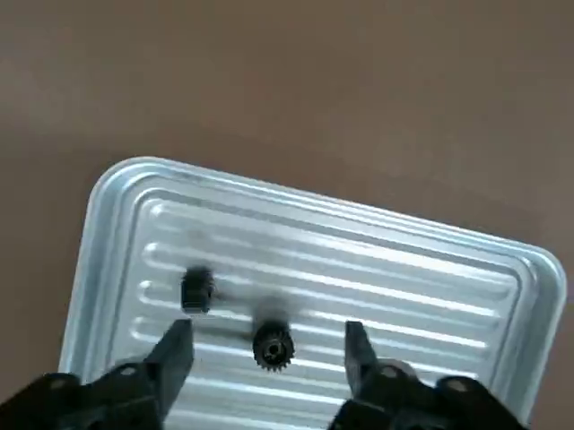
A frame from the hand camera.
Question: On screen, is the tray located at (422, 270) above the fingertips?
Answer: Yes.

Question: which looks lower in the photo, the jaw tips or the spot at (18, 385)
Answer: In the photo, the spot at (18, 385) appears lower than the jaw tips.

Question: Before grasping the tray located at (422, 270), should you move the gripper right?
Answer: Yes

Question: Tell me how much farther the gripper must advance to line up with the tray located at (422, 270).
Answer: It's 1.6 inches.

